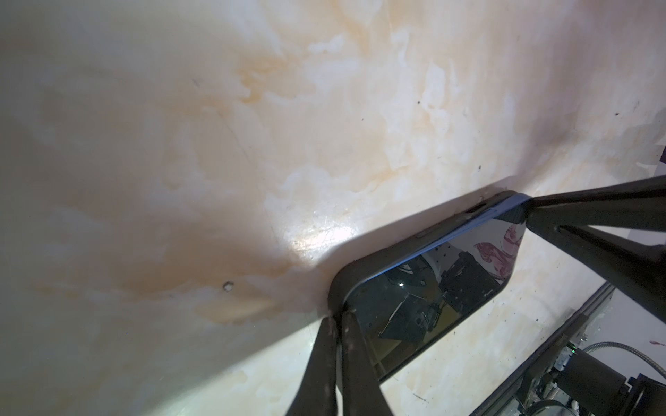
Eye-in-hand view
Question: What is the depth value of the point at x=113, y=250?
Answer: 60 mm

Question: please estimate depth for the point at x=340, y=250
Answer: 99 mm

Question: Going by depth from the camera, is the point at x=196, y=256 the nearer one relative to the point at x=505, y=84? True or false?
Answer: True

Question: Say the depth of the point at x=485, y=211.
Answer: 135 mm

Question: Estimate depth: the point at x=202, y=123.
Answer: 63 mm

Question: What's the depth of the point at x=304, y=15 in this frame?
Answer: 68 mm

